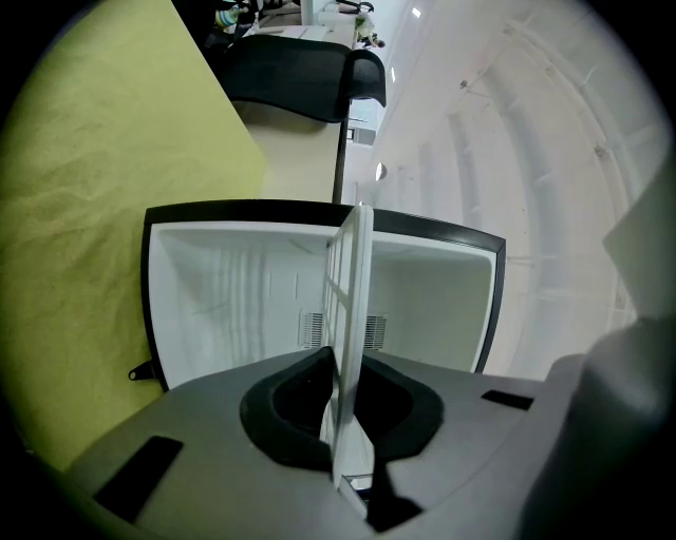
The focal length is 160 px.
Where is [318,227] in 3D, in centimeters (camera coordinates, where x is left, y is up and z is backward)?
(1.8, 3.7, -13.6)

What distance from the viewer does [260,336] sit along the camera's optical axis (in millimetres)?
333

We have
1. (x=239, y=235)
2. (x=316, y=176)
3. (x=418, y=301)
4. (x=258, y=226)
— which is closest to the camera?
(x=258, y=226)

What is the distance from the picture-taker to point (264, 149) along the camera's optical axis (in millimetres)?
471

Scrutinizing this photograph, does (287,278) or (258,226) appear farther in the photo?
(287,278)

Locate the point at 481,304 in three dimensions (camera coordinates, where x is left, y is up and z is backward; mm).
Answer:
(-181, -44, -161)

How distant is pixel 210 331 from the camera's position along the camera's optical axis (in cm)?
23.2

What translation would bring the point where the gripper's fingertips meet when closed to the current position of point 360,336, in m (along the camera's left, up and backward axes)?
(-0.004, 0.017, 0.028)

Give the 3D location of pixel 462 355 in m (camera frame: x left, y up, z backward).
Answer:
(-0.173, -0.122, -0.175)

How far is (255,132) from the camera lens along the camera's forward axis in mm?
459

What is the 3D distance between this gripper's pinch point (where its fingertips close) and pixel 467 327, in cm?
18.3

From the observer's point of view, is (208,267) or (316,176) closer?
(208,267)

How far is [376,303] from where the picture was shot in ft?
1.169

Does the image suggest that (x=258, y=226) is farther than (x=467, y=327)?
No

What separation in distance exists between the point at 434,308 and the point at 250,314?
37.8 centimetres

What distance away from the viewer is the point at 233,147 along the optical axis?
0.944 feet

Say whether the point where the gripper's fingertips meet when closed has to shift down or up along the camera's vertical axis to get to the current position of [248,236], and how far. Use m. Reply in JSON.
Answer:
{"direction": "up", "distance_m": 0.089}

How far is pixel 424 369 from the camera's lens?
70mm

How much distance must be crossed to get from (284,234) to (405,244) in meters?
0.115

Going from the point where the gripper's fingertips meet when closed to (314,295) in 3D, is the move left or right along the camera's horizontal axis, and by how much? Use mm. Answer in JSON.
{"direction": "left", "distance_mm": 62}

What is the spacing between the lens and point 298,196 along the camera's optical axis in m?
0.503

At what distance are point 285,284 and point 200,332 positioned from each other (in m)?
0.190

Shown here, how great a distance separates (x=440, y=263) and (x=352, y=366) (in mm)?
238

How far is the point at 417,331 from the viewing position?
0.294 meters

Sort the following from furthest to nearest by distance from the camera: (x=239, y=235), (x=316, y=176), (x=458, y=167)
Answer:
(x=458, y=167) → (x=316, y=176) → (x=239, y=235)

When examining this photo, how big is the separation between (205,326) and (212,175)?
29.8 cm

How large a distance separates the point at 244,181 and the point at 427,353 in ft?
1.947
